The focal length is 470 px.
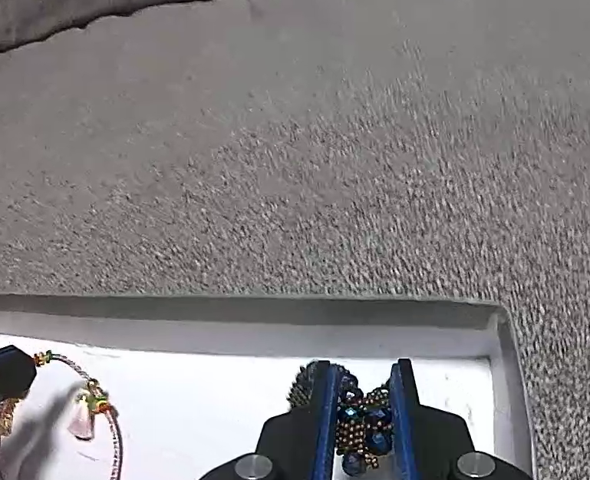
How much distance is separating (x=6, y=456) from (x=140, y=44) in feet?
1.483

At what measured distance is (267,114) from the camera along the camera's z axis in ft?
1.024

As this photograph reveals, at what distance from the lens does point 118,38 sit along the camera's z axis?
1.752ft

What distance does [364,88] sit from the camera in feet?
1.002

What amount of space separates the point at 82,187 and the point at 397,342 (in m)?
0.262

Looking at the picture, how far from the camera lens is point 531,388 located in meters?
0.148

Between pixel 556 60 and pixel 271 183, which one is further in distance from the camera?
pixel 556 60

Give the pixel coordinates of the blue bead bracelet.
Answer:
[362,424]

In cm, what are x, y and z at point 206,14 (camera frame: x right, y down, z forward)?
(-11.0, -26.1, 50.3)

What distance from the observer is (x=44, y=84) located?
0.513 metres

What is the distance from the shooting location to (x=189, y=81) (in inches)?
15.25

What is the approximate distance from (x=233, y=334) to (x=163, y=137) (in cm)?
20.3

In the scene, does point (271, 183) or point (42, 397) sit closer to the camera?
point (42, 397)

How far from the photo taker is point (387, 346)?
16.1 centimetres

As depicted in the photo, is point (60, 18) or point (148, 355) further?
point (60, 18)

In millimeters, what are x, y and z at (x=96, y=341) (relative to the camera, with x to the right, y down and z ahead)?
(-96, 47, 209)

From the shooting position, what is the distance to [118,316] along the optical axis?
0.191 metres

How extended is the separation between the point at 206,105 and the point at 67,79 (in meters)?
0.267
